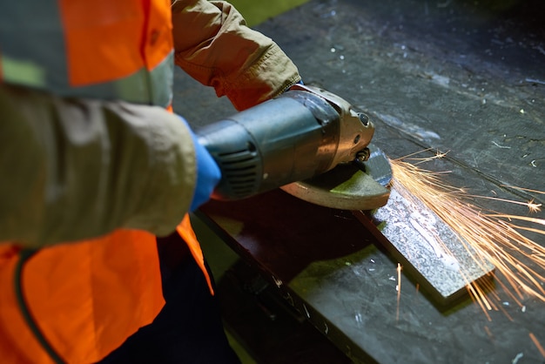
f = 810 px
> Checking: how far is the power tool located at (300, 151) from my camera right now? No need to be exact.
45 in
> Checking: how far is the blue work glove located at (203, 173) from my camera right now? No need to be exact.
40 in
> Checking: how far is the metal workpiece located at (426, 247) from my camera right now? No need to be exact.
48 in
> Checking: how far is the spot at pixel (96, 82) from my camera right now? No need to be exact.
36 in
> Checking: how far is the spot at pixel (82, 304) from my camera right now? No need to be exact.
41 in
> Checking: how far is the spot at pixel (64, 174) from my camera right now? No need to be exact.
34 in
